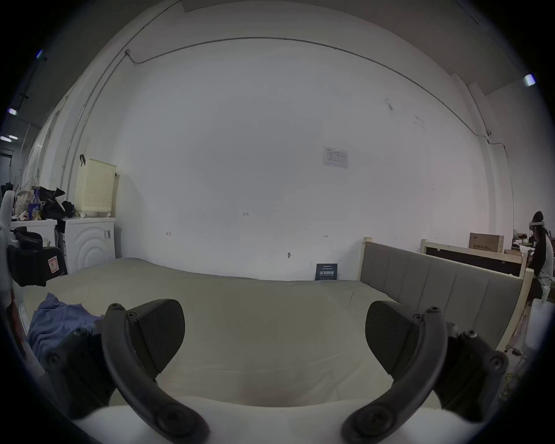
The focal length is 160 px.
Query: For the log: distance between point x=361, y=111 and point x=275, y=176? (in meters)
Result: about 1.11m
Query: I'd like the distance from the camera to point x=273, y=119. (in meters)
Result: about 1.18m
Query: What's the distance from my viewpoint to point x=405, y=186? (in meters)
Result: about 1.27m
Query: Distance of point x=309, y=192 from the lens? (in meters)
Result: about 1.21m
